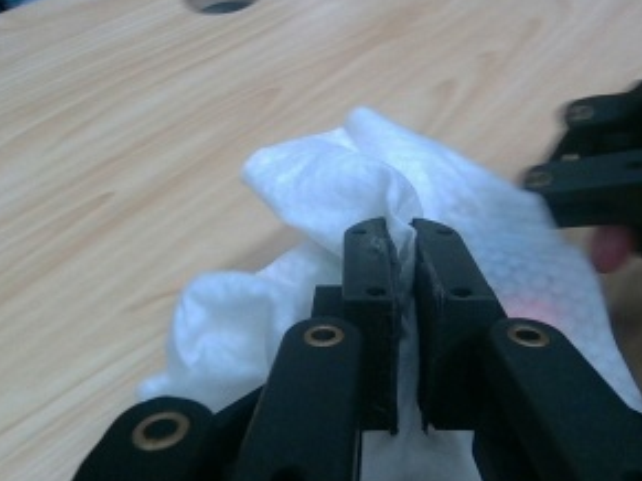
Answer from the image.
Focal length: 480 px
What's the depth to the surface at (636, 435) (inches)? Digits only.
1.9

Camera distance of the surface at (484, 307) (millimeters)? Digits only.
73

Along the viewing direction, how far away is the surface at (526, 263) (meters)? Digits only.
0.107

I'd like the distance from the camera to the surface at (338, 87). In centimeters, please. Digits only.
25.3

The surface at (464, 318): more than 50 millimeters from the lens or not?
yes

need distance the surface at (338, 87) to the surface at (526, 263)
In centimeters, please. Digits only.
17.4

